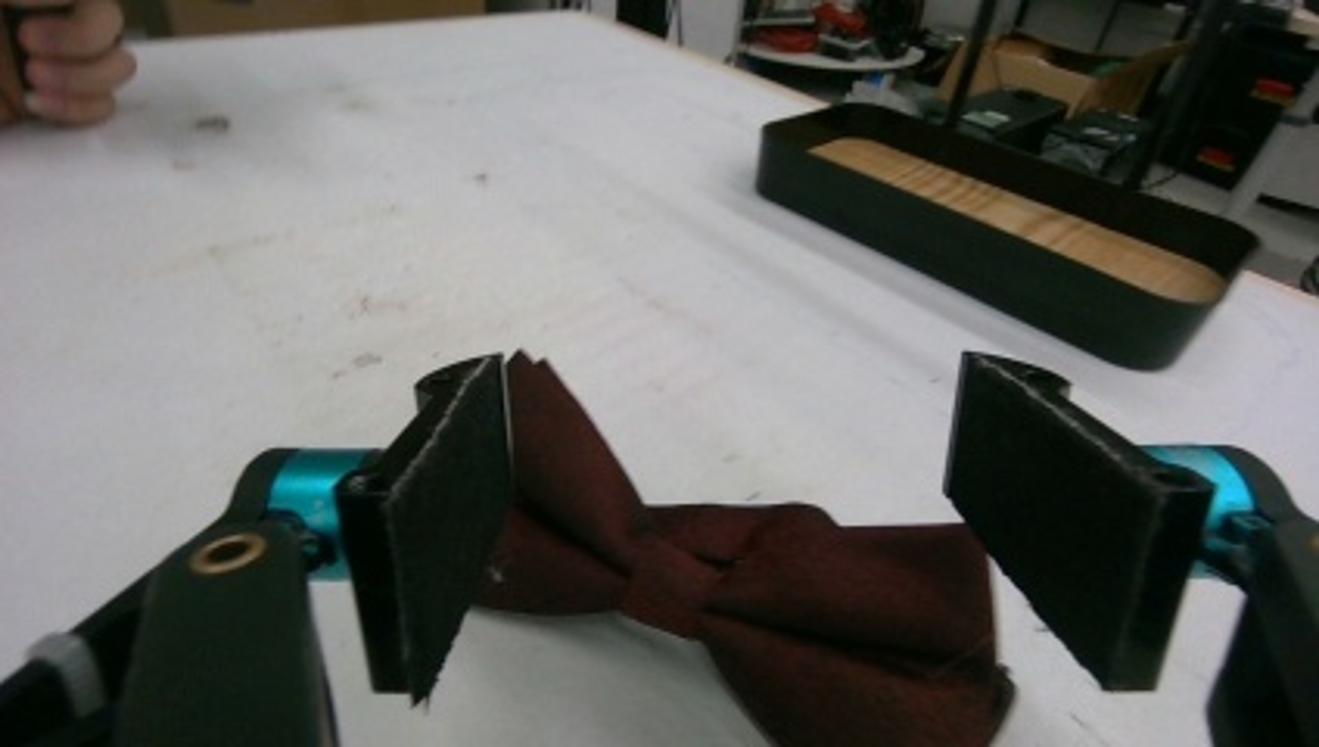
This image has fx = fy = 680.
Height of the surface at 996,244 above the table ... 2.4 cm
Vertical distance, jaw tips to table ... 6.4 cm
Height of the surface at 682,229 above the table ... 0.0 cm
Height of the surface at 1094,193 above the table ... 2.2 cm
